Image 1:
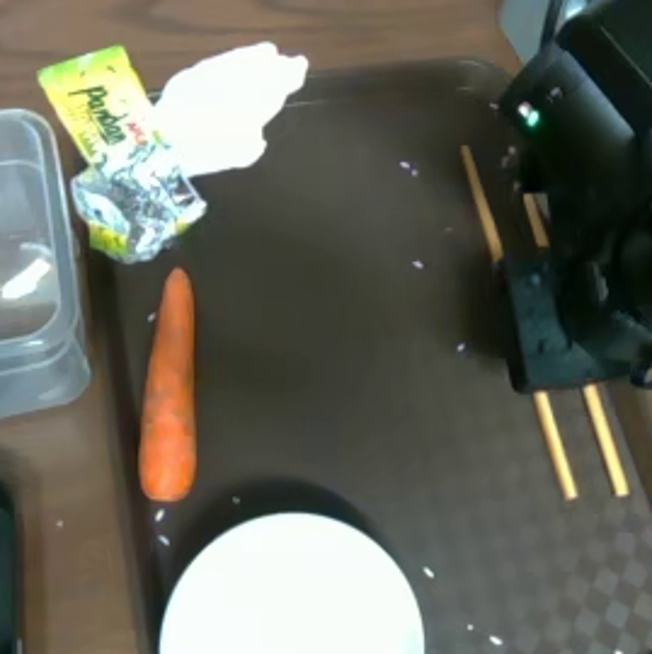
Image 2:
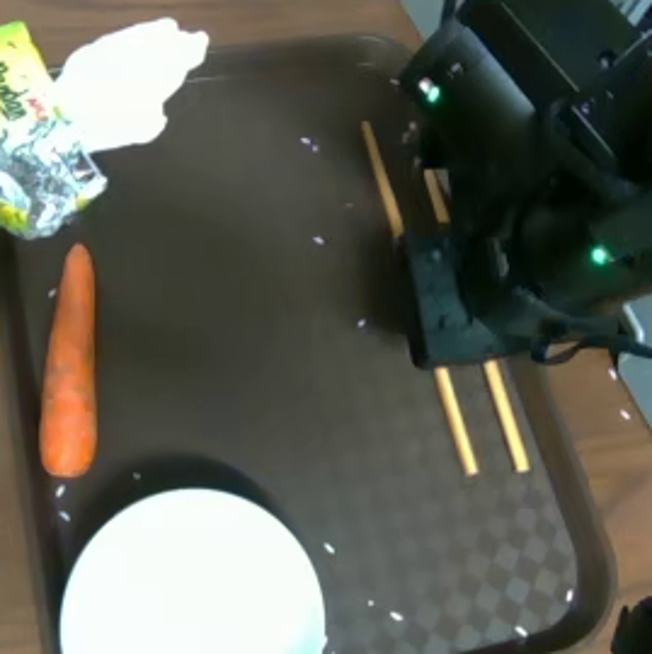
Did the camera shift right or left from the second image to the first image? left
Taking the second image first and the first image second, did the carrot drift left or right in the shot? right
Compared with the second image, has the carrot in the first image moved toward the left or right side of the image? right
